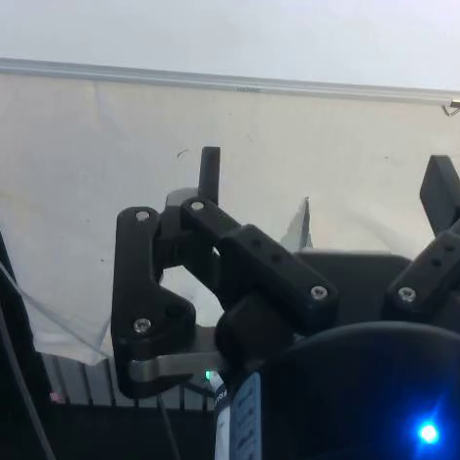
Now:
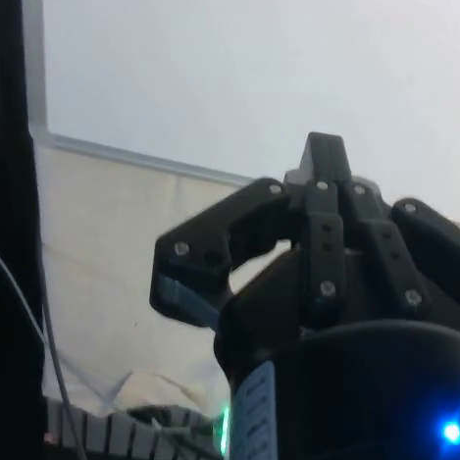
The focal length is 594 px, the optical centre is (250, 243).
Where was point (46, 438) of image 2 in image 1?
[53, 398]
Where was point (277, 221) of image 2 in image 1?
moved
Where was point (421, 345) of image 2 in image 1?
on the gripper
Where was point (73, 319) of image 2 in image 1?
[40, 263]
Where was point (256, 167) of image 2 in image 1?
[168, 57]
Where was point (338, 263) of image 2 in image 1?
moved
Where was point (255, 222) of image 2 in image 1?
moved
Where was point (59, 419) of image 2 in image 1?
[58, 374]
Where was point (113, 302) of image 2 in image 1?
[73, 239]
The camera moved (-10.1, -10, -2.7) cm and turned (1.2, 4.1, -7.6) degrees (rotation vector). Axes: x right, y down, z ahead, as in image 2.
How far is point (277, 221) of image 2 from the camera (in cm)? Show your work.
In image 1: it moved, so can't triangulate
Depth by eye: about 18.3 cm
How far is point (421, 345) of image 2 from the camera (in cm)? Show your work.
In image 1: it moves with the camera, so can't triangulate
Depth by eye: about 11.5 cm
